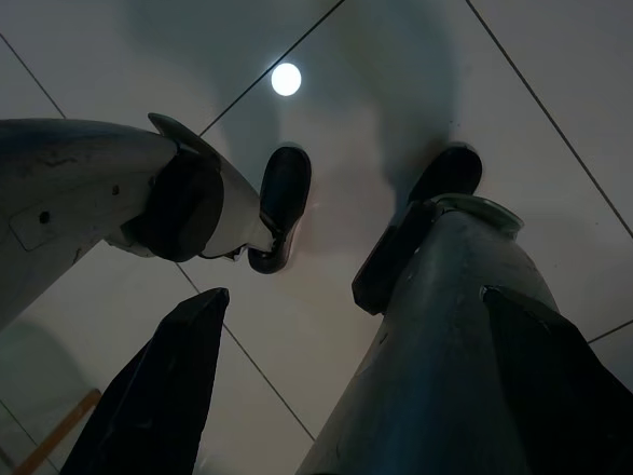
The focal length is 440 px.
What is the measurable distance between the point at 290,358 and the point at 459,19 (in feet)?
1.869

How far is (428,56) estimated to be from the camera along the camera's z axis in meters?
0.566

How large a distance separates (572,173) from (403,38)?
0.931 ft

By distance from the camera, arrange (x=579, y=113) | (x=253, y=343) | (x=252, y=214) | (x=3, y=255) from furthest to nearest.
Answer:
(x=253, y=343) > (x=579, y=113) > (x=252, y=214) > (x=3, y=255)

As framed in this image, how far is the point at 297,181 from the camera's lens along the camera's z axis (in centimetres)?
62.8

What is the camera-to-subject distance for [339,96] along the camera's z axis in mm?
607

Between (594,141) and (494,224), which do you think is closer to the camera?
(494,224)

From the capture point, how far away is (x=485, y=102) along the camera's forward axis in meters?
0.563

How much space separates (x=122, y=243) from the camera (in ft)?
1.001

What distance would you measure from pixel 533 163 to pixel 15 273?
0.578 meters

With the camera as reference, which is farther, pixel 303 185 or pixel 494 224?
pixel 303 185

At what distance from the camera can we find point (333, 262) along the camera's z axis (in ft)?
2.204

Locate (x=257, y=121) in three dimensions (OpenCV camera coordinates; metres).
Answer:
(-0.089, -0.173, 0.645)

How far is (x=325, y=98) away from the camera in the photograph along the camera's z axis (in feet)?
2.008

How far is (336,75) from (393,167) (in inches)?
5.96

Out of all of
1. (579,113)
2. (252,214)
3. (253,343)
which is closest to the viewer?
(252,214)

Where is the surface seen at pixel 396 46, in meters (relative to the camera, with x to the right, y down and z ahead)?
(0.106, -0.254, 0.572)

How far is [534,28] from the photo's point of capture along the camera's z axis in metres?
0.530

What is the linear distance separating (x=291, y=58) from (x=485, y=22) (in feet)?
0.853

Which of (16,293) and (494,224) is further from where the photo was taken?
(494,224)

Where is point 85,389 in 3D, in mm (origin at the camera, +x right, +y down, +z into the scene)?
(-469, 308, 870)

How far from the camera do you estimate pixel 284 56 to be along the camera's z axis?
0.611 metres

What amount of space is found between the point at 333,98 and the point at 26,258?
1.617 feet
